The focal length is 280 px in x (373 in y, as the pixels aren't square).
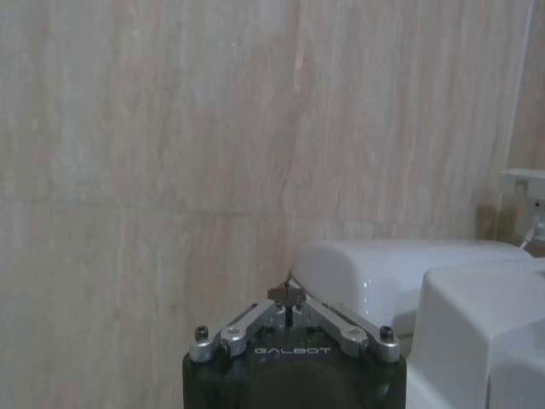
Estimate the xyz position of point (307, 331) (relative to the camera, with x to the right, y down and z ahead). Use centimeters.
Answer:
(1.7, 4.8, 14.6)

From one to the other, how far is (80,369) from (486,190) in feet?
2.88

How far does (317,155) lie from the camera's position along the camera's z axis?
1.425 ft

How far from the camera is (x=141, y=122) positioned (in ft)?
1.03

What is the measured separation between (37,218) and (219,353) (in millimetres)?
266

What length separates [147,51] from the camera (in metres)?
0.31

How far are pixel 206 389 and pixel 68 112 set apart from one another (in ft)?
0.92

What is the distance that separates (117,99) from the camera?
0.30 m

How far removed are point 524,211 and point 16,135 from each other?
3.011 feet

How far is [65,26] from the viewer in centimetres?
27.2

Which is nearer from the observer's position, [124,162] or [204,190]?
[124,162]

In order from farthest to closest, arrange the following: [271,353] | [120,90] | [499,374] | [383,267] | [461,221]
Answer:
[461,221] > [383,267] > [120,90] > [499,374] > [271,353]

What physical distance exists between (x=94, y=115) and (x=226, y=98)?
0.15m

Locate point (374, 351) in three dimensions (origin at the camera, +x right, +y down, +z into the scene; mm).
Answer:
(44, 48, 125)

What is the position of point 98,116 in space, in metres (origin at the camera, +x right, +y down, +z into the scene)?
(-0.189, -0.074, 0.293)

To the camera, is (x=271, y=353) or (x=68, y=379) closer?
(x=271, y=353)

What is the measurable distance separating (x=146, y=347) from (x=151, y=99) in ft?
0.75

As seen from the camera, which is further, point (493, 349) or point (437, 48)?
point (437, 48)

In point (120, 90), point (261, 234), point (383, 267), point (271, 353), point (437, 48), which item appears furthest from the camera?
point (437, 48)

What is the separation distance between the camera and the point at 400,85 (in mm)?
506

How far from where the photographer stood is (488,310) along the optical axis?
241 mm

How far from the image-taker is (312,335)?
14.1 centimetres

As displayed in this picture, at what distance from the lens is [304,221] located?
0.44 meters
